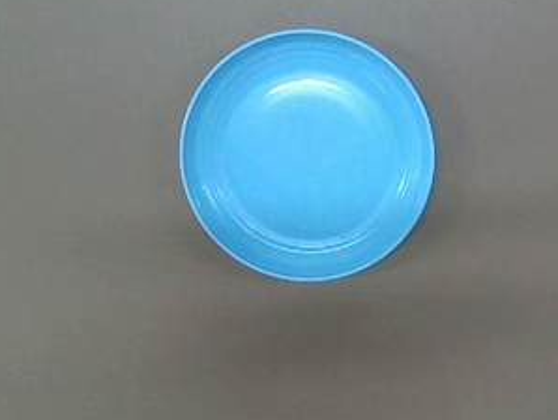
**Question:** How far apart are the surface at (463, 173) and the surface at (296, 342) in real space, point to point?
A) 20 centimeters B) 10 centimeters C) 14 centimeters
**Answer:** A

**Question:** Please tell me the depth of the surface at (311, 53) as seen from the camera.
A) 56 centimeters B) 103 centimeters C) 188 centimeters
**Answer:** A

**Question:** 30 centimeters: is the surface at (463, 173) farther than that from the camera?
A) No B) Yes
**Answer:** B

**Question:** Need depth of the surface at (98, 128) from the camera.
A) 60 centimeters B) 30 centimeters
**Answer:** A

